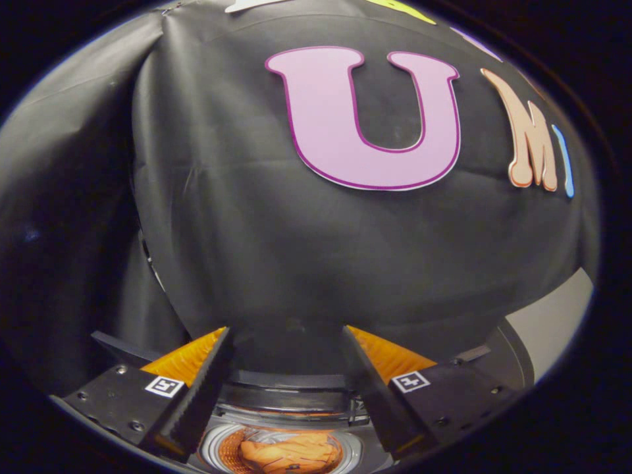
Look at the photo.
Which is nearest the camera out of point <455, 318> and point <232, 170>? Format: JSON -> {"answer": "point <232, 170>"}
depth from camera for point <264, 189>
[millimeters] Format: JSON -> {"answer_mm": 322}
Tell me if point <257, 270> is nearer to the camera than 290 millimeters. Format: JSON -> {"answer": false}
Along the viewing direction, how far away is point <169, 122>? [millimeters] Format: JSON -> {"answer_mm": 226}
